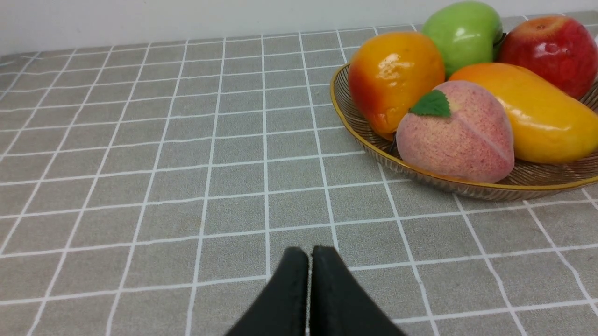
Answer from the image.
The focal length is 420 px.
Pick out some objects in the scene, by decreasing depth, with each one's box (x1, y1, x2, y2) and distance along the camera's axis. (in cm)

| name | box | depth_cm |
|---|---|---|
| green apple | [422, 0, 504, 78] | 36.9 |
| red apple | [497, 15, 598, 99] | 34.8 |
| orange-yellow fruit | [348, 31, 445, 141] | 33.7 |
| brown woven basket | [330, 63, 598, 201] | 31.7 |
| yellow mango | [448, 63, 598, 164] | 30.6 |

